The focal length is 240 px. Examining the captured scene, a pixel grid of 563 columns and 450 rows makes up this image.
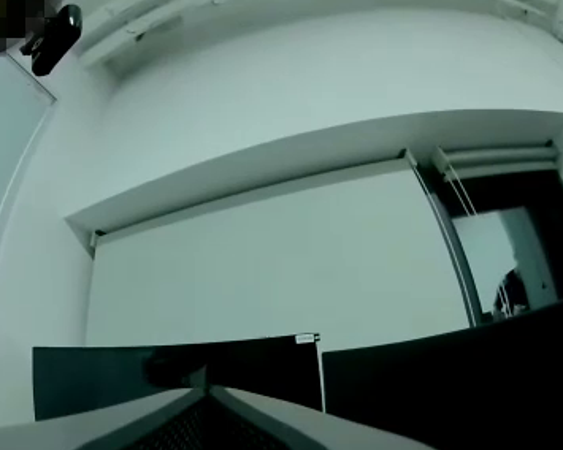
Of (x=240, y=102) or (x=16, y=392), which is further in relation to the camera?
(x=240, y=102)

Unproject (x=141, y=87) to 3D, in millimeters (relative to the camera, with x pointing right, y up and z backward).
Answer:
(-738, 838, -1180)

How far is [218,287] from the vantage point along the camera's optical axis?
0.683 meters

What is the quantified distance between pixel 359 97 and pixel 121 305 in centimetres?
107.2

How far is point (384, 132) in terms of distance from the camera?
0.767 metres

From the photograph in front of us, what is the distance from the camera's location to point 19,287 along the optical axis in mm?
463

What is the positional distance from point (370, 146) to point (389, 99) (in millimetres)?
166

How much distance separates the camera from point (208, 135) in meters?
0.794

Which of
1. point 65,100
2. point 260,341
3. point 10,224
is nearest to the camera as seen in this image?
point 260,341

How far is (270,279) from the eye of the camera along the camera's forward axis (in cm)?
68.2

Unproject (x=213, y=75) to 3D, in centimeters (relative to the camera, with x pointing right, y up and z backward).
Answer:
(-27.2, 70.7, -103.3)

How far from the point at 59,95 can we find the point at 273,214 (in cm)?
118.9

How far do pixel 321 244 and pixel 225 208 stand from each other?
34.2 centimetres

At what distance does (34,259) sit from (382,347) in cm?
101.5

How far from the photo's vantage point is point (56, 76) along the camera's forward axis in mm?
810

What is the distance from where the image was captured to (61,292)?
631 millimetres

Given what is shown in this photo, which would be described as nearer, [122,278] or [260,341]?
[260,341]

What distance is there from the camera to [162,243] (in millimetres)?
785

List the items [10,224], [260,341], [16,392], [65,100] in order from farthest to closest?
[65,100] → [10,224] → [16,392] → [260,341]

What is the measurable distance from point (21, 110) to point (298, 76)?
44.92 inches

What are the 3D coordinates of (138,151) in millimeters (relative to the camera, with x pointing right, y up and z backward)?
(-541, 318, -839)

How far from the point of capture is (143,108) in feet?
3.372

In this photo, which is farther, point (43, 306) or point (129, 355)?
point (43, 306)
